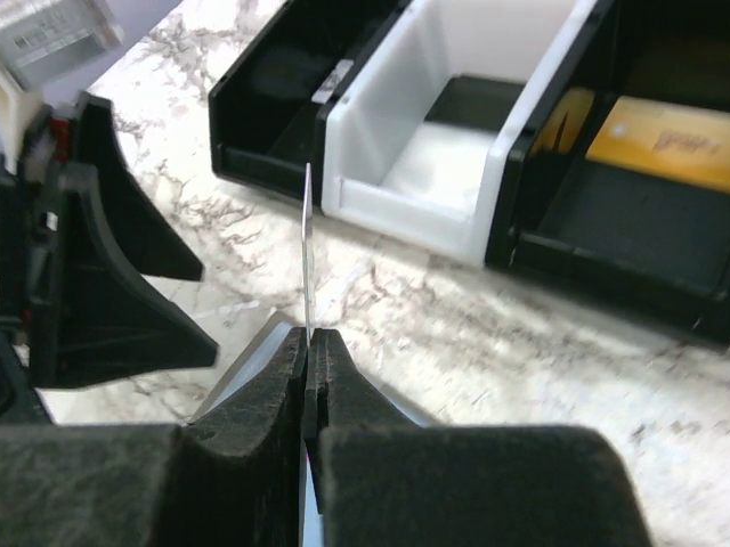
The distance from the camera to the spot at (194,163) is 47 cm.
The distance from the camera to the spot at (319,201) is 35 cm.
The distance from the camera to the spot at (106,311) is 21 cm.
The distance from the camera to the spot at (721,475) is 23 cm.
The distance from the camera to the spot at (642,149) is 32 cm.
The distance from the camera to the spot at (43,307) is 19 cm.
